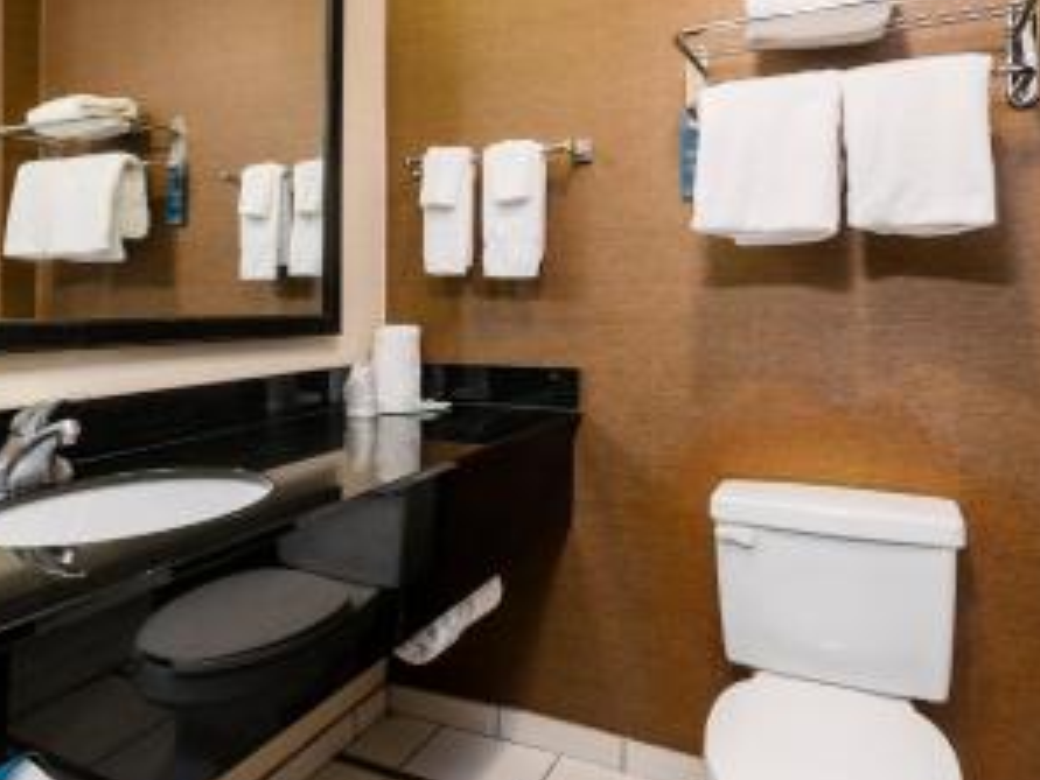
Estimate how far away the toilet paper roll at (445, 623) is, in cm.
138.9
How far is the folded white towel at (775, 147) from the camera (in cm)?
148.8
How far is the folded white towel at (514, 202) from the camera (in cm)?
179.8
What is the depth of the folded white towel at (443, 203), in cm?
187.9
